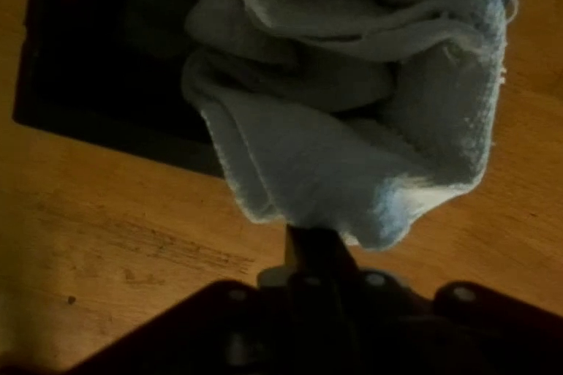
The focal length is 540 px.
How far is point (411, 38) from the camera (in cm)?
15.4
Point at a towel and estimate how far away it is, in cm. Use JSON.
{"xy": [347, 21], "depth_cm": 15.4}
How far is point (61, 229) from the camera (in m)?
0.334
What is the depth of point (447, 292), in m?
0.122
